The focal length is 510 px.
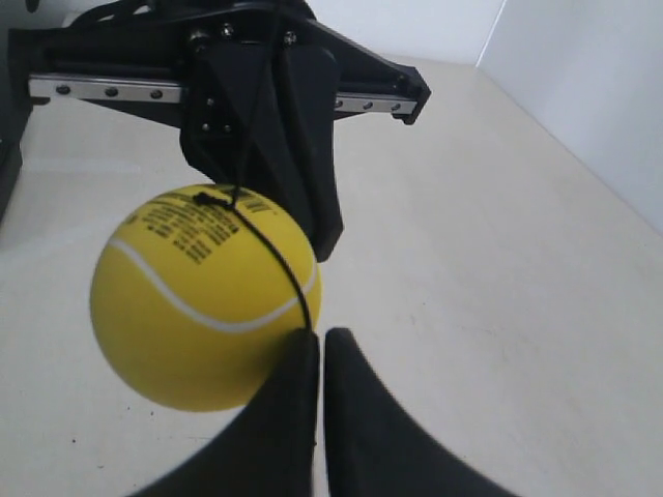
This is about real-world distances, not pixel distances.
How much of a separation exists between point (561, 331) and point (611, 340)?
49 millimetres

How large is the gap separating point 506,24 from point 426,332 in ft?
2.38

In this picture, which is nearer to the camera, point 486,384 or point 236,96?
point 236,96

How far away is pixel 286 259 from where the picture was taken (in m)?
0.12

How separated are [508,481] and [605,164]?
1.769 feet

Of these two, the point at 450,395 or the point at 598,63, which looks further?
the point at 598,63

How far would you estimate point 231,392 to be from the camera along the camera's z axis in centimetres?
11.4

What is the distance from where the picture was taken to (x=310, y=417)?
82mm

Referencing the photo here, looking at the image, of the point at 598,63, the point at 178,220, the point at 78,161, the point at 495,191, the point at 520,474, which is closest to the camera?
the point at 178,220

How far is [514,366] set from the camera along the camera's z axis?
40.8cm

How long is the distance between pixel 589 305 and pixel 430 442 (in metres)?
0.48

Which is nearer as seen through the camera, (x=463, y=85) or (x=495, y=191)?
(x=495, y=191)

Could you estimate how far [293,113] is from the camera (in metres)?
0.17

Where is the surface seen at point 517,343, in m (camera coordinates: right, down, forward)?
(0.156, 0.097, 0.429)

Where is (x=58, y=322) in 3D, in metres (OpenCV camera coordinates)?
(-0.181, 0.063, 0.343)

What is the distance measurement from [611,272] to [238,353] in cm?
54.2

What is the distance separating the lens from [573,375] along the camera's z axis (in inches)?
16.37

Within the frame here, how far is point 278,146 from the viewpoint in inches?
6.39

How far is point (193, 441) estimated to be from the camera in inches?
11.85

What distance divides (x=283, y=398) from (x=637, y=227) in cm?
68.6

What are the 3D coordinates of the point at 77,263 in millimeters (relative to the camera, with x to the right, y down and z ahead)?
(-190, 27, 387)

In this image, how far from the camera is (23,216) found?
1.352 feet

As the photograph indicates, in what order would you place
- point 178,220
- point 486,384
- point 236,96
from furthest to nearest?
1. point 486,384
2. point 236,96
3. point 178,220
